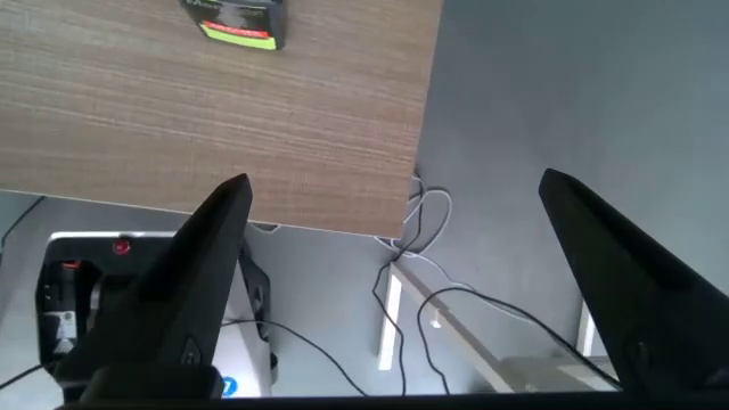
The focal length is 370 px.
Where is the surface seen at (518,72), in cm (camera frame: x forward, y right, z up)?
(113.9, 47.2, 40.1)

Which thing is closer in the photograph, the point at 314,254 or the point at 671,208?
the point at 314,254

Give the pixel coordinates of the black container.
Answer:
(237, 21)

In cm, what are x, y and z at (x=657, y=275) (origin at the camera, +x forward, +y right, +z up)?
(8.0, 6.3, -1.6)

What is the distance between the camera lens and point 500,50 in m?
1.118

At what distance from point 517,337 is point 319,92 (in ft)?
3.878

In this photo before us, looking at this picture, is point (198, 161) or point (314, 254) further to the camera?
point (314, 254)

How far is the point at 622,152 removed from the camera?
4.105ft

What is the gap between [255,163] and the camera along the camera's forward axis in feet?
1.041

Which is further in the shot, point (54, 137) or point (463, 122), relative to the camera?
point (463, 122)

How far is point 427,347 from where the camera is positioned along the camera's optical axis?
1.155 m

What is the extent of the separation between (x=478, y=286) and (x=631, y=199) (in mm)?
635

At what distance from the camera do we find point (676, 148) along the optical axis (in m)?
1.298

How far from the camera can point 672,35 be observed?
1246mm

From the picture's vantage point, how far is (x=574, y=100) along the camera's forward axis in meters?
1.193

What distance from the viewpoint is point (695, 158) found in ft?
4.334

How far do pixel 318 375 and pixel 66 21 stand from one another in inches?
40.41

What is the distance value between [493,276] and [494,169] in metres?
0.338
